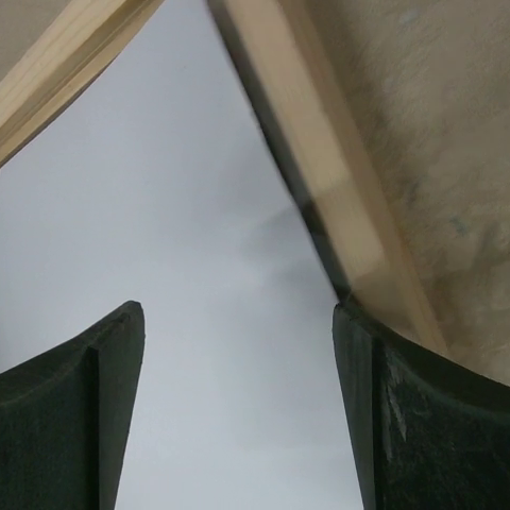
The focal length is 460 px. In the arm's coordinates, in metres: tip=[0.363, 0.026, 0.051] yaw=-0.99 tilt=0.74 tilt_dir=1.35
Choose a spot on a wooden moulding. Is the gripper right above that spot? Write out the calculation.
Wooden moulding: pixel (95, 26)
Going straight down, the gripper lands at: (290, 271)
Offset right in the image: about -0.074 m
Offset up in the image: about 0.088 m
Image right, in the arm's axes = (cos(yaw), sin(yaw)) = (cos(-0.99), sin(-0.99)) = (0.549, -0.836)
Image up, in the arm's axes = (-sin(yaw), cos(yaw)) = (0.836, 0.549)
Move = offset right * image right + offset up * image up = -0.074 * (0.549, -0.836) + 0.088 * (0.836, 0.549) = (0.033, 0.110) m
Goal = tip + move = (0.363, 0.026) + (0.033, 0.110) = (0.396, 0.136) m
Distance to move = sqrt(0.033^2 + 0.110^2) = 0.115 m
Lined up (within 0.02 m)? 0.115 >= 0.02, so no
